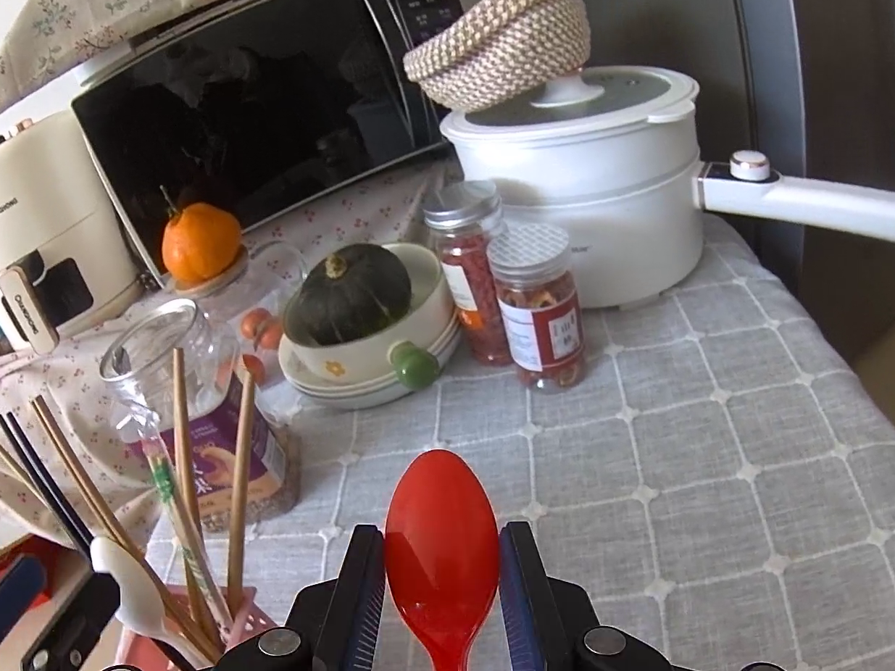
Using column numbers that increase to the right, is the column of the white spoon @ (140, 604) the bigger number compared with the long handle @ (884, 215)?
no
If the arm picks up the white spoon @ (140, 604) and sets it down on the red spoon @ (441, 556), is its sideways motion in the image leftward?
no
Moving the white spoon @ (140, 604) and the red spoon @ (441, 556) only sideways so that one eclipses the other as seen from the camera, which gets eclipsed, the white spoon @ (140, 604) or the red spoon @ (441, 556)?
the white spoon
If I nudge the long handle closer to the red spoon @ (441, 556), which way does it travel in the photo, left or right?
left
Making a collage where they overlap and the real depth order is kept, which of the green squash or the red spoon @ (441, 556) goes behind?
the green squash
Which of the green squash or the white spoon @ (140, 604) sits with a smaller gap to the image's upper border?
the green squash
